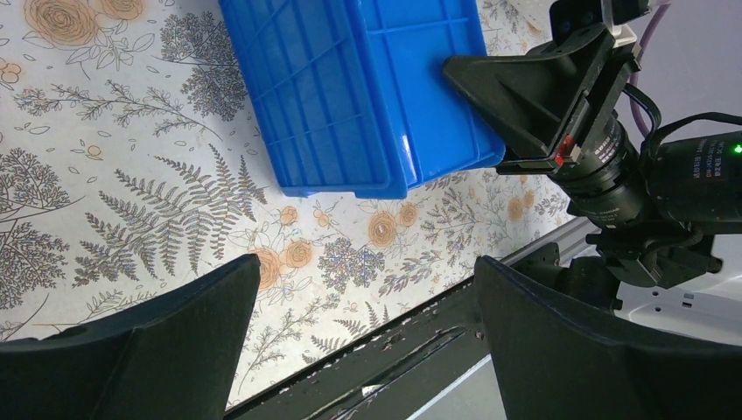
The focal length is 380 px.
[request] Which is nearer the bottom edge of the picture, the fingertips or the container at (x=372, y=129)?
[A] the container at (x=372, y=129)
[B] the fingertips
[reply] B
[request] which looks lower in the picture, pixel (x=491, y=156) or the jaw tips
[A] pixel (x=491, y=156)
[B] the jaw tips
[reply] B
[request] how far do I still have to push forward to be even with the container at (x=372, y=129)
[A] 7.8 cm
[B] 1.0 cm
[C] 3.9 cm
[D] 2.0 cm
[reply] A
